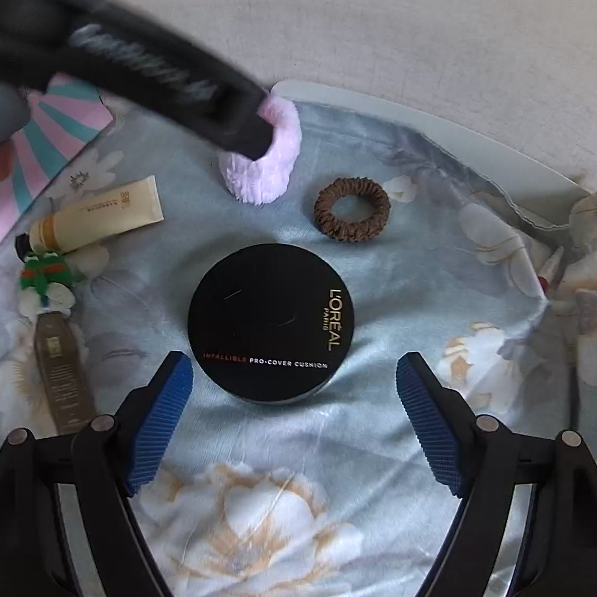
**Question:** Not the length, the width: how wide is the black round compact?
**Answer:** 7.4 centimetres

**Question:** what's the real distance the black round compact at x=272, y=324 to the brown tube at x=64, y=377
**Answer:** 12.2 centimetres

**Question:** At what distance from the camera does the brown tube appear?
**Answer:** 13.7 centimetres

